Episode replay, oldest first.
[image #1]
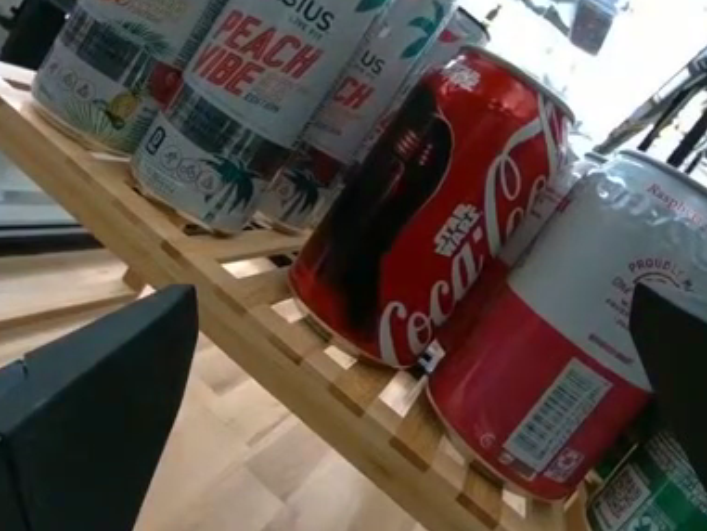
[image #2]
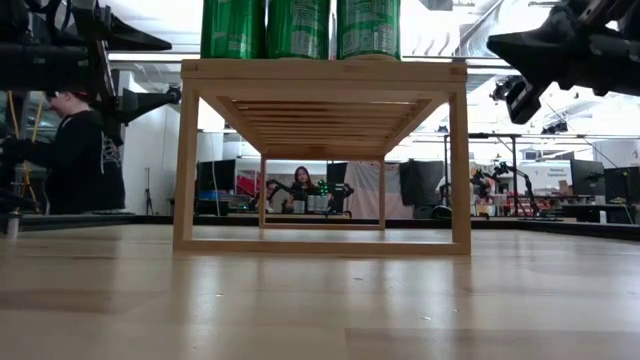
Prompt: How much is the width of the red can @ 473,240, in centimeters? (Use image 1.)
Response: About 6.2 centimeters across.

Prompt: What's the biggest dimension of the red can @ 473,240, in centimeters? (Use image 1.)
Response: It comes to about 11.9 centimeters.

